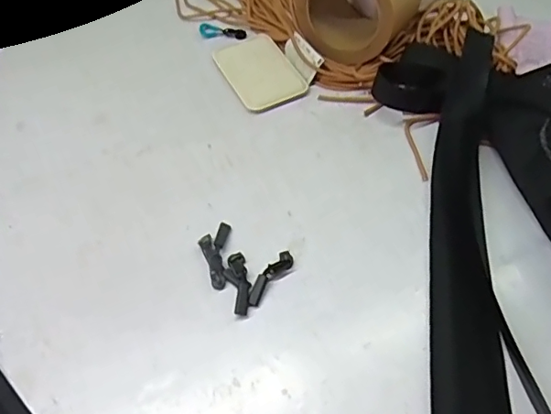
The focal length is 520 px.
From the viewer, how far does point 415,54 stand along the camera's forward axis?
0.493 meters

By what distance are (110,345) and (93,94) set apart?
27.1 centimetres

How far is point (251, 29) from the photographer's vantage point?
1.901 feet

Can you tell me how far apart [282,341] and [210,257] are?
0.085 metres

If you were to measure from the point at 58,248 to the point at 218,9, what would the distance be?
340 mm

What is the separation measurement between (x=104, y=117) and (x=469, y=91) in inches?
13.65

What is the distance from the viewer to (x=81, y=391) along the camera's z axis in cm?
35.6

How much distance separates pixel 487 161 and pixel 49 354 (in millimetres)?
387

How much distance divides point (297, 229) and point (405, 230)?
0.290ft

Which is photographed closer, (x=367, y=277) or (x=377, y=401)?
(x=377, y=401)

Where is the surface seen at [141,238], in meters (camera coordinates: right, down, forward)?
(-0.111, 0.026, 0.430)

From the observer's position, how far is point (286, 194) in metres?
0.453

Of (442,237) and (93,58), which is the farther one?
(93,58)

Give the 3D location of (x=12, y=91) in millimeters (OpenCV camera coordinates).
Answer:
(-272, -120, 536)

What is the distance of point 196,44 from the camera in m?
0.565

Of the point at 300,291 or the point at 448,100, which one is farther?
the point at 448,100

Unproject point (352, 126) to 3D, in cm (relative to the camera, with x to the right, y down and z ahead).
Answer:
(7.4, -7.6, 49.3)

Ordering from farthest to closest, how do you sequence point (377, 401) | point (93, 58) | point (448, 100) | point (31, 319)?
point (93, 58) > point (448, 100) > point (31, 319) > point (377, 401)

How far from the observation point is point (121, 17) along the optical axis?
607mm

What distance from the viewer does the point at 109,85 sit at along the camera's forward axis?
53.3 centimetres

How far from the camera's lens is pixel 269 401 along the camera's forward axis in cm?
34.9

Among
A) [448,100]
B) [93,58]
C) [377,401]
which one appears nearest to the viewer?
[377,401]

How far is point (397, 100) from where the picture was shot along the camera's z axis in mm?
471
